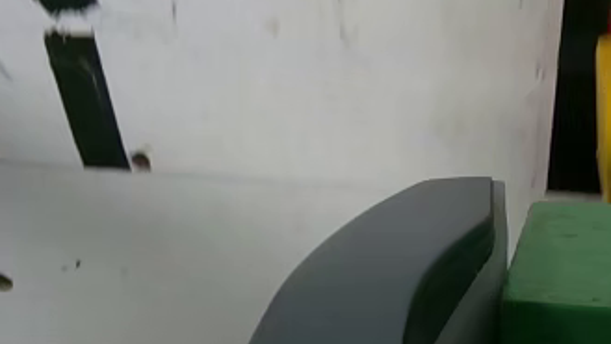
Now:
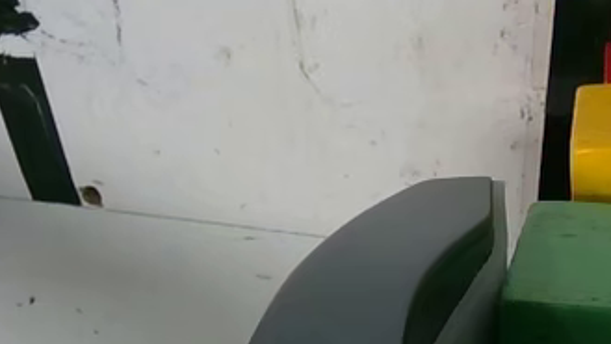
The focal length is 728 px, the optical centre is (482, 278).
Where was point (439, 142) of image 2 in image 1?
[463, 99]
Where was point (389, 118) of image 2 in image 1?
[419, 79]
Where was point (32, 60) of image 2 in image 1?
[90, 36]
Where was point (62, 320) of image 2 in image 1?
[105, 282]
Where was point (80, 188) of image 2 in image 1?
[130, 155]
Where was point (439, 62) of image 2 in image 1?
[465, 27]
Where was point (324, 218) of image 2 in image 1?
[358, 172]
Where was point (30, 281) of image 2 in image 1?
[76, 245]
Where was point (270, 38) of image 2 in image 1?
[313, 10]
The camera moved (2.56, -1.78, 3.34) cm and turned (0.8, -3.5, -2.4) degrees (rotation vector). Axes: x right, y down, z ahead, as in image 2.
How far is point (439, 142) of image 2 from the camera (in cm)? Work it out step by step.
Match in image 1: (463, 99)
Lens distortion: small
Without the rotation = (463, 99) rotated by (-0.8, 3.5, 2.4) degrees = (515, 110)
Disparity in x = 515 − 439 = 76 px
Pixels from centre = 515 − 482 = 33 px
Depth = (focal length × move right − pixels from centre × move ahead) ÷ disparity = (728 × 2.56 − 33 × 3.34) ÷ 76 = (1863.68 − 110.22) ÷ 76 = 1753.46 ÷ 76 = 23.1 cm
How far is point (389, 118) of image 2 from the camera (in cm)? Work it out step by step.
Match in image 1: (419, 79)
Lens distortion: small
Without the rotation = (419, 79) rotated by (-0.8, 3.5, 2.4) degrees = (472, 89)
Disparity in x = 472 − 389 = 83 px
Pixels from centre = 472 − 482 = -10 px
Depth = (focal length × move right − pixels from centre × move ahead) ÷ disparity = (728 × 2.56 − (-10) × 3.34) ÷ 83 = (1863.68 − (-33.4)) ÷ 83 = 1897.08 ÷ 83 = 22.9 cm
